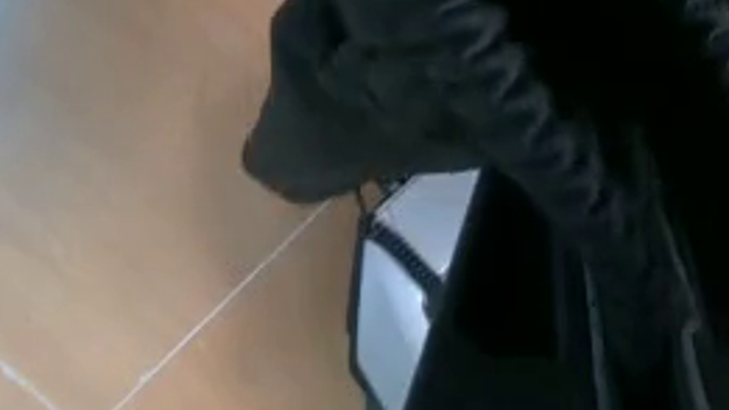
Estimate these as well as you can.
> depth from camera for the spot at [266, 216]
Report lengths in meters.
1.23 m
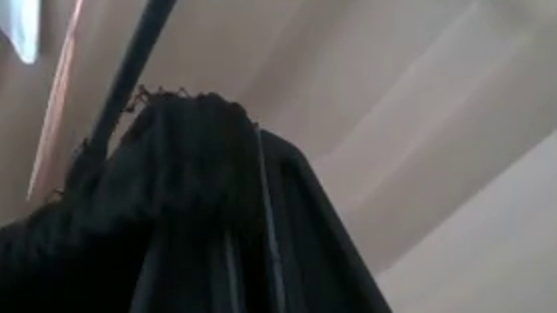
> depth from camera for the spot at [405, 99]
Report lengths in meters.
0.72 m
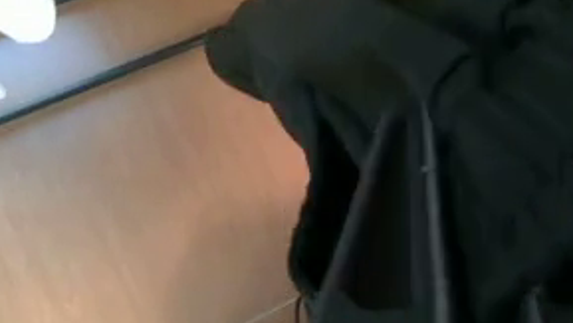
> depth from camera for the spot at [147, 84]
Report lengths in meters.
1.26 m
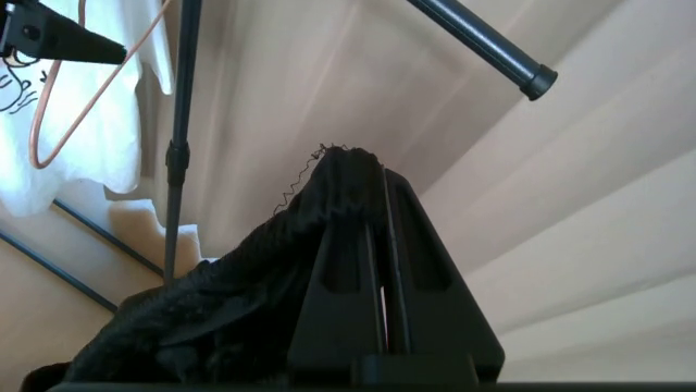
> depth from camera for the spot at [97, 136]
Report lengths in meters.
0.79 m
